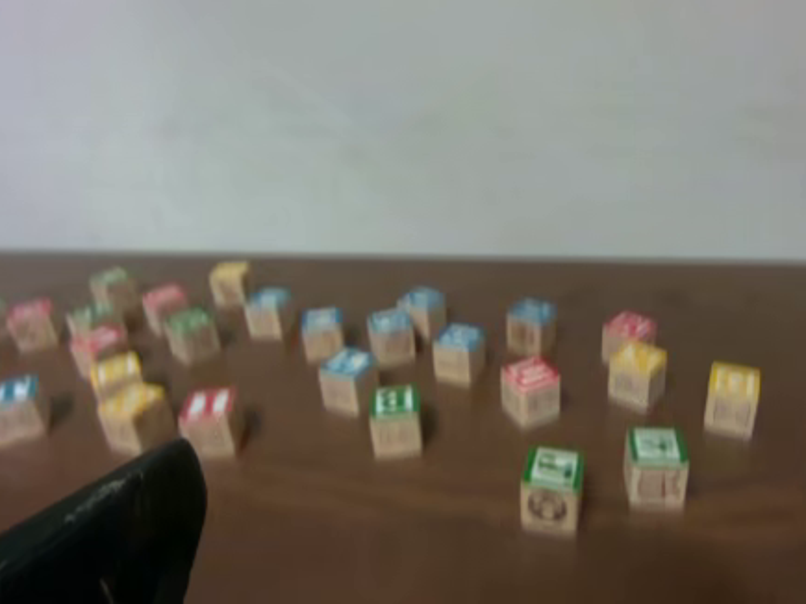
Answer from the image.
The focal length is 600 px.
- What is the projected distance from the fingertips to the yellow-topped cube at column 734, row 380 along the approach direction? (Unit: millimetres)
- About 250 millimetres
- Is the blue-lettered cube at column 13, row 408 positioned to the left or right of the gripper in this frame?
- Left
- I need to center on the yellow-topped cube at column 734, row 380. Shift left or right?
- Right
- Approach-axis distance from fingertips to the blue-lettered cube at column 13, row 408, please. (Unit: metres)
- About 0.245 metres
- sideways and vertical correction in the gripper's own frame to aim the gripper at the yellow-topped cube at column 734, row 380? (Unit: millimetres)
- Right: 154 millimetres; down: 154 millimetres
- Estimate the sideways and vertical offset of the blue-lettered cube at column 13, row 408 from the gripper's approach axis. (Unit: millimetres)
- Left: 318 millimetres; down: 177 millimetres
